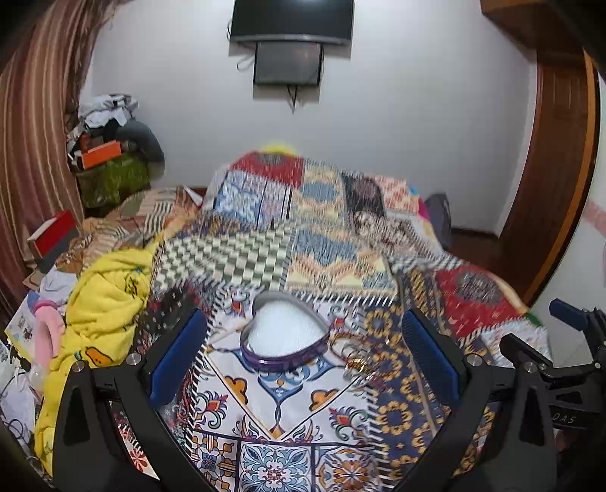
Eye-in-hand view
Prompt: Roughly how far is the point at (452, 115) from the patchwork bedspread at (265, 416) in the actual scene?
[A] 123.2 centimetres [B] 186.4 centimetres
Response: B

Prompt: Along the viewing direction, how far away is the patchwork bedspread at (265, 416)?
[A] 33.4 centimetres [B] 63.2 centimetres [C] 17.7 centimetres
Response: C

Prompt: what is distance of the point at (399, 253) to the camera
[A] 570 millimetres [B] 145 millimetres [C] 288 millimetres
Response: A

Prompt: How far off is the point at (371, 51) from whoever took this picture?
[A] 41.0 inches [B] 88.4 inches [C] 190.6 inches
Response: A

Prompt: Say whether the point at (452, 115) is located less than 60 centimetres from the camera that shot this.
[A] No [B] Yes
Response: A

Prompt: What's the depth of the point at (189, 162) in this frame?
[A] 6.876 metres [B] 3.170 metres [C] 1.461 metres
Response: C

